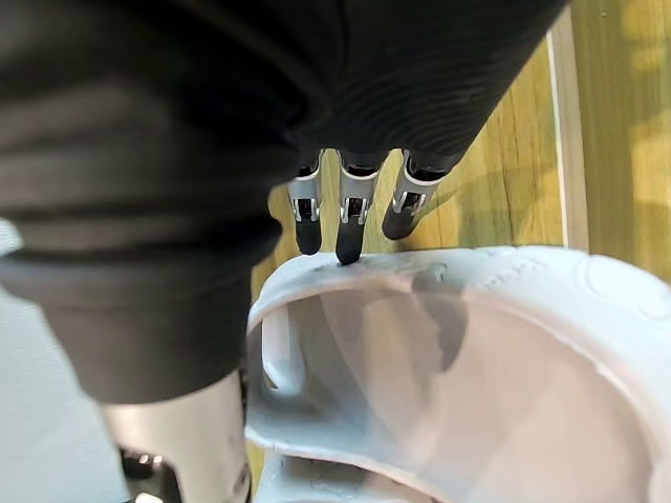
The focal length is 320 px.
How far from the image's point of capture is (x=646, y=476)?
0.302 feet

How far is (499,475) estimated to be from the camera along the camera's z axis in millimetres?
114

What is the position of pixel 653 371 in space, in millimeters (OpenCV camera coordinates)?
(92, 31, 87)

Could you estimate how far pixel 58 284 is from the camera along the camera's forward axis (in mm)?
42

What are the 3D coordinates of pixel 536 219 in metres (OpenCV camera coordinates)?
(0.070, -0.014, 0.105)

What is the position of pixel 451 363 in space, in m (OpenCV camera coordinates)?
(0.052, 0.042, 0.131)

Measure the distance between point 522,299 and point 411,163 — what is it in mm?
57

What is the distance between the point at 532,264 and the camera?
11.0 cm

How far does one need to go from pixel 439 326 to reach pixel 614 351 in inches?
2.13

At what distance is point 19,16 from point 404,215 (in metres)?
0.117

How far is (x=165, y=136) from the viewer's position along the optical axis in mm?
38

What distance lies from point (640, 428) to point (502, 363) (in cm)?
4.1

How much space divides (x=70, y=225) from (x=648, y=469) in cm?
15.7

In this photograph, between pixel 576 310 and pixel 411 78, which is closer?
pixel 411 78

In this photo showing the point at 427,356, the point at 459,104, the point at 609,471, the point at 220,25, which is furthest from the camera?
the point at 427,356

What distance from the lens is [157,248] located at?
0.144ft

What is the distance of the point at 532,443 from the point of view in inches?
4.47

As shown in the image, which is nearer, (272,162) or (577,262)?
(272,162)

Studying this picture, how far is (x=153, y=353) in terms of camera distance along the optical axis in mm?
50

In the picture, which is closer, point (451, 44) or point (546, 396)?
point (451, 44)

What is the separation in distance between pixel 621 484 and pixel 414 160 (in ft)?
0.391

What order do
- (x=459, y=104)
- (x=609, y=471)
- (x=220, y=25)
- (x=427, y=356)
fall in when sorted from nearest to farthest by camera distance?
(x=220, y=25) → (x=459, y=104) → (x=609, y=471) → (x=427, y=356)

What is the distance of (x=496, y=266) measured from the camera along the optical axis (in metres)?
0.115
